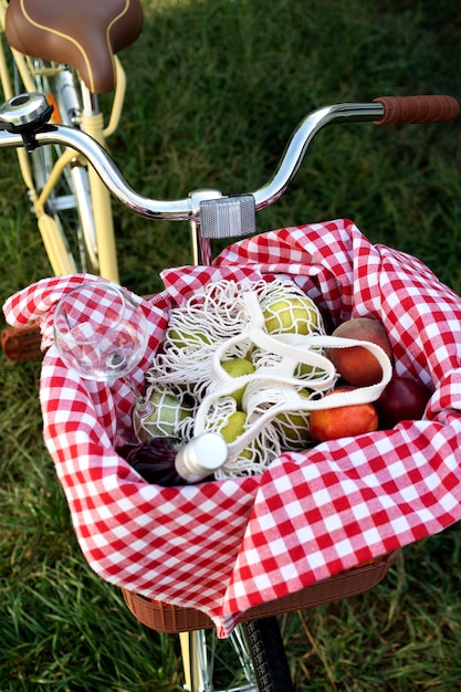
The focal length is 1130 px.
* **the mesh net bag at (x=261, y=363) distance to camera:** 122.2 centimetres.
* **the green apple at (x=291, y=316) range from camera:** 126.1 centimetres.
* **estimated depth of the wicker basket at (x=270, y=608):** 125.3 centimetres.
* **distance from the wine glass at (x=102, y=334) to the spot at pixel (x=118, y=360):** 3.3 centimetres.
* **the wine glass range from camera:** 117.5 centimetres.
